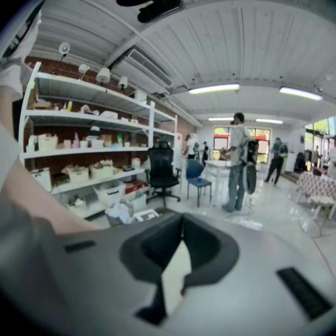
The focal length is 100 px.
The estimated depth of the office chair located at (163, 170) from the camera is 6.4 feet.
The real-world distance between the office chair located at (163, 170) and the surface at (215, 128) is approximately 15.1 feet.
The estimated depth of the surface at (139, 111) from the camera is 6.5 feet.
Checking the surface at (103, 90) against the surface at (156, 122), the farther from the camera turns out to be the surface at (156, 122).
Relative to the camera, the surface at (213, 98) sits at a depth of 8.8 feet.
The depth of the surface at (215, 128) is 16.0 feet.
